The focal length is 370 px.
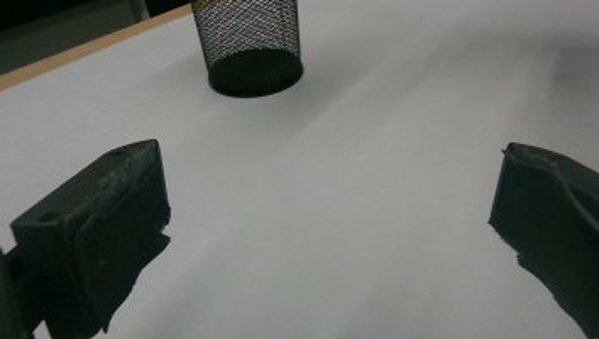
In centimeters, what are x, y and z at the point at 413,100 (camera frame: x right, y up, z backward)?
(8.7, 5.2, -28.0)

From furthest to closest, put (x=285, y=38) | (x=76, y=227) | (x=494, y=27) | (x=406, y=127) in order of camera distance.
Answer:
(x=494, y=27) → (x=285, y=38) → (x=406, y=127) → (x=76, y=227)

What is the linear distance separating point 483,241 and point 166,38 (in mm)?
390

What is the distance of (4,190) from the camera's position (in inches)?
9.15

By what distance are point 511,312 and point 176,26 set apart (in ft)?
1.467

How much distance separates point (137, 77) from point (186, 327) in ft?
0.884

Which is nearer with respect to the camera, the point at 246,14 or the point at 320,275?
the point at 320,275

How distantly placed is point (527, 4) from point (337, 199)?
0.401 metres

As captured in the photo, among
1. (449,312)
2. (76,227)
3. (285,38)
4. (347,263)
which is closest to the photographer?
(76,227)

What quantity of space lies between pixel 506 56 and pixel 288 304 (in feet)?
0.985

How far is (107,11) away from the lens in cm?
166.4

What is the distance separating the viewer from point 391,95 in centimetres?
28.6

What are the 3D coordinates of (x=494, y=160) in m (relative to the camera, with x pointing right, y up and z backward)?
(0.119, 0.006, -0.220)

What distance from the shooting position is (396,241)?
0.179 m

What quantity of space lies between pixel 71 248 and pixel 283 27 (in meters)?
0.248

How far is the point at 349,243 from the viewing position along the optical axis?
0.592 ft

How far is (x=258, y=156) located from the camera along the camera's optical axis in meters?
0.240

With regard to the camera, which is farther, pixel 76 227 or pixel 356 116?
pixel 356 116

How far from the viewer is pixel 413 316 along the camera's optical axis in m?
0.149

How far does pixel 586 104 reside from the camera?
0.850ft

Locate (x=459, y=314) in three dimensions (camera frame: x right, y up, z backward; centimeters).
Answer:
(6.5, -5.9, -14.8)

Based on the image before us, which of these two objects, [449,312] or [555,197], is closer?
[555,197]

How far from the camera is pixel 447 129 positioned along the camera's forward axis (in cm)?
24.7
